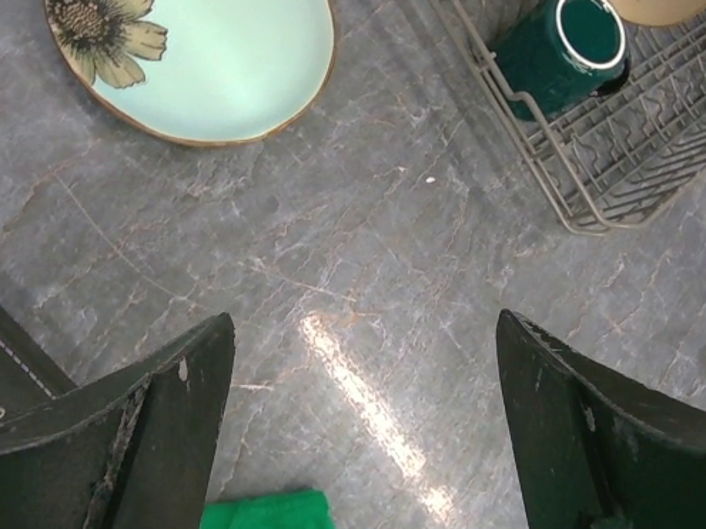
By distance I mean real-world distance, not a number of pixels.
The distance separating point (34, 385) and point (693, 93) is roughly 67 centimeters.
Along the camera's viewing axis, point (472, 355) is 46 centimeters out.
The difference in camera distance, point (181, 157) minus point (34, 385), is 12 centimeters.
